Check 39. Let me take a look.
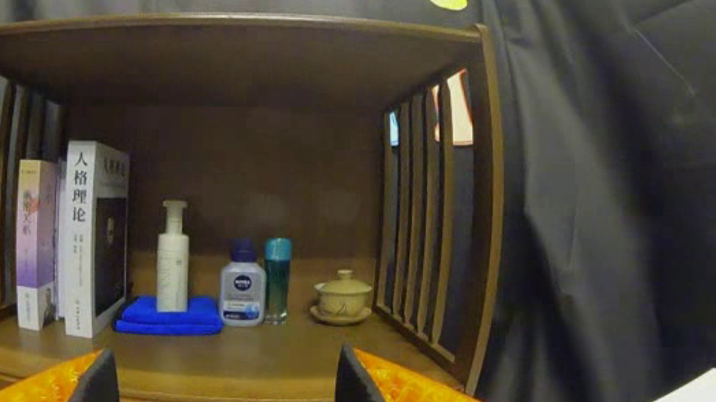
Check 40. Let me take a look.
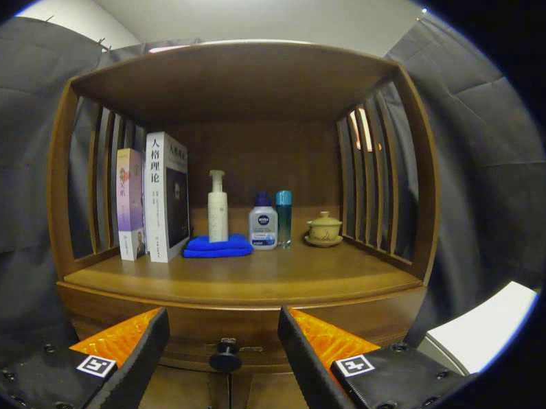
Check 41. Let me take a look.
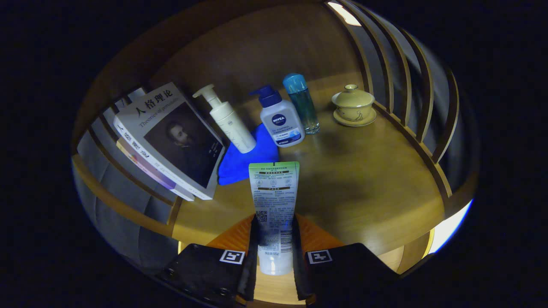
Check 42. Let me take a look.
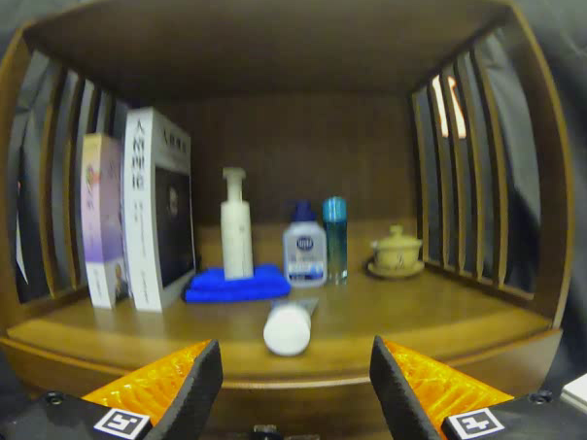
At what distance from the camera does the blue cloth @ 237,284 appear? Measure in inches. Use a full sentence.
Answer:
In camera coordinates, the blue cloth @ 237,284 has a depth of 13.8 in.
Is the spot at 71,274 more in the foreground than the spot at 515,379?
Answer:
No.
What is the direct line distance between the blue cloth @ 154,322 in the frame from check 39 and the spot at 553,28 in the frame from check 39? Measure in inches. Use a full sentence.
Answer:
Going straight from the blue cloth @ 154,322 in the frame from check 39 to the spot at 553,28 in the frame from check 39 covers 54.8 in.
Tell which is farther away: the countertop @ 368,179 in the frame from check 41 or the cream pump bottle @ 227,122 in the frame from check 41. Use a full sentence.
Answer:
Of the countertop @ 368,179 in the frame from check 41 and the cream pump bottle @ 227,122 in the frame from check 41, the one sitting further away is the cream pump bottle.
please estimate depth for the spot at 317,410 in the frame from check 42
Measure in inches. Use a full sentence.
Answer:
The spot at 317,410 in the frame from check 42 appears at a camera distance of 6.6 in.
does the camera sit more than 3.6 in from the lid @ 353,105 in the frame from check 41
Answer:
Yes.
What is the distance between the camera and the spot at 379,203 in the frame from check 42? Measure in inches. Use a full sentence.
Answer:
Relative to the camera, the spot at 379,203 in the frame from check 42 sits at a depth of 19.6 in.
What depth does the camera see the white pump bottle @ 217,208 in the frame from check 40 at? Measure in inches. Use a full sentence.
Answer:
Relative to the camera, the white pump bottle @ 217,208 in the frame from check 40 sits at a depth of 18.9 in.
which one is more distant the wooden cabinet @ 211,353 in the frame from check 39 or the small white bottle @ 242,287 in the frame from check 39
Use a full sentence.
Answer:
Checking the wooden cabinet @ 211,353 in the frame from check 39 against the small white bottle @ 242,287 in the frame from check 39, the farther from the camera turns out to be the small white bottle.
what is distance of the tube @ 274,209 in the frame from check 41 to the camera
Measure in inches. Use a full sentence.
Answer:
The distance between the lens and the tube @ 274,209 in the frame from check 41 is 4.8 in.
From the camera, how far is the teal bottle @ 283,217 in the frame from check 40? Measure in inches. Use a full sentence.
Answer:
The camera is separated from the teal bottle @ 283,217 in the frame from check 40 by 19.3 in.
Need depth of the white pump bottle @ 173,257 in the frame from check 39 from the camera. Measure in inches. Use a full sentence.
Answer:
The white pump bottle @ 173,257 in the frame from check 39 is at a depth of 22.5 in.
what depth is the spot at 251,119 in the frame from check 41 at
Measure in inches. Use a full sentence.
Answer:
The depth of the spot at 251,119 in the frame from check 41 is 12.5 in.
